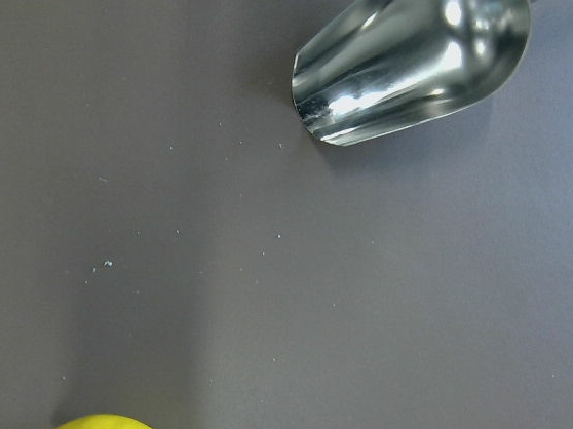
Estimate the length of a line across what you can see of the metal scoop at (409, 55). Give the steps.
True span ≈ 14.8 cm
Opposite edges: (293, 90), (528, 21)
Span in pixels = √((528 - 293)² + (90 - 21)²) = 245 px
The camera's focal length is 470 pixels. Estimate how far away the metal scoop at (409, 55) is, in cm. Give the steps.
Depth = focal length · true span / span in pixels = 470 · 14.8 / 245 = 28.4 cm
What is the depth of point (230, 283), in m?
0.333
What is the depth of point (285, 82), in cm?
32.8
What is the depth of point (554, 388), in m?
0.339
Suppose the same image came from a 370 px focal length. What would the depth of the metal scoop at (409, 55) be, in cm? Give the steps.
Depth = focal length · true span / span in pixels = 370 · 14.8 / 245 = 22.4 cm
